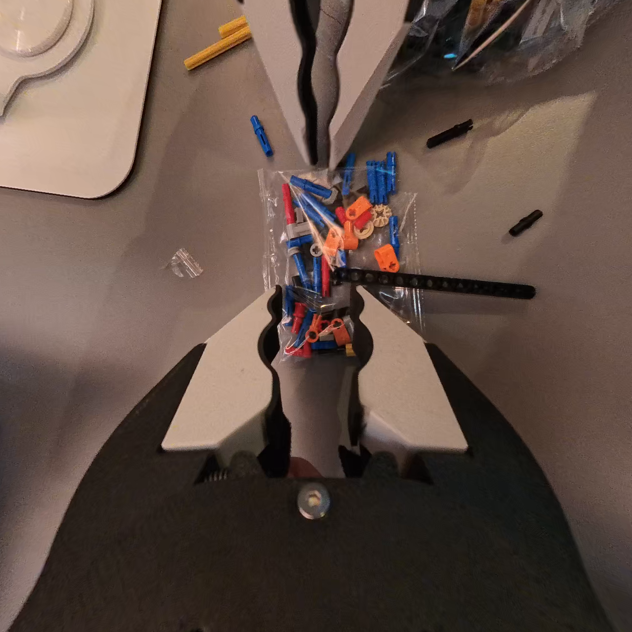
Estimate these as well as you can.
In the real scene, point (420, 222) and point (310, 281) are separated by 71 millimetres, point to point.
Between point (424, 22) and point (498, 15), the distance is 37 millimetres.
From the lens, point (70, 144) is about 173 millimetres away.
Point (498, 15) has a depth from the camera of 138 millimetres.
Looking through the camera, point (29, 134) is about 176 millimetres away.
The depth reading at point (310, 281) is 154 millimetres.
